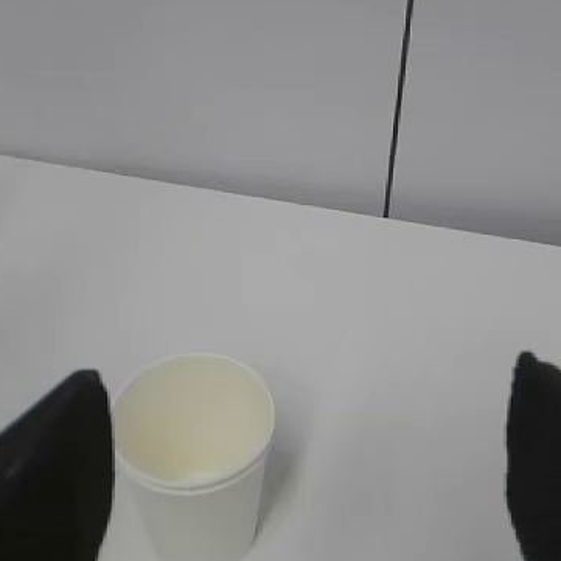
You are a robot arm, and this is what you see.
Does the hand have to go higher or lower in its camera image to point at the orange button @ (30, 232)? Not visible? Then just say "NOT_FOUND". NOT_FOUND
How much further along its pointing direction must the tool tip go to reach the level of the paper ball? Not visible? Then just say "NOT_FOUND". NOT_FOUND
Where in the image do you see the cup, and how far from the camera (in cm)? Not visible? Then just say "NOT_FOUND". (193, 459), 40.8 centimeters
